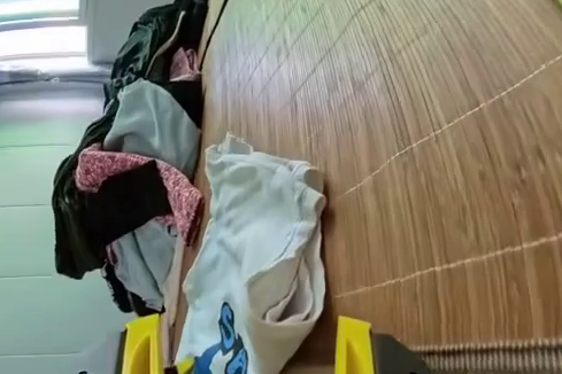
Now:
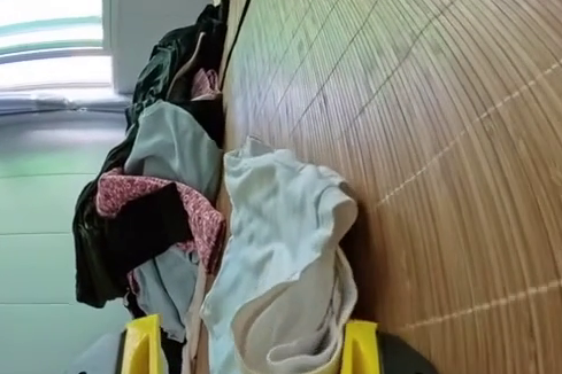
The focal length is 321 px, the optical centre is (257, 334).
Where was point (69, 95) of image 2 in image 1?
[42, 66]
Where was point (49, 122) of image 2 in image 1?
[22, 93]
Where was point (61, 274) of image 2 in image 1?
[38, 247]
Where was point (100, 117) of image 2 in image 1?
[74, 87]
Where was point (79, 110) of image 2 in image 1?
[52, 80]
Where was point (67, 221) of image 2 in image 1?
[45, 195]
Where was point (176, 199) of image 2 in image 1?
[156, 175]
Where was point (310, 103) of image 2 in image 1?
[286, 103]
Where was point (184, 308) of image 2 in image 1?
[162, 277]
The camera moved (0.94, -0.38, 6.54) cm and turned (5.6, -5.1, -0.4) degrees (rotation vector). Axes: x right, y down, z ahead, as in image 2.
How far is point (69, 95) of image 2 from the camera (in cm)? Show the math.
Same point in image 1: (42, 66)
Lens distortion: too large to triangulate
Depth ≈ 210.8 cm
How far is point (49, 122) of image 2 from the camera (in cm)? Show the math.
Same point in image 1: (22, 93)
Lens distortion: too large to triangulate
Depth ≈ 222.5 cm
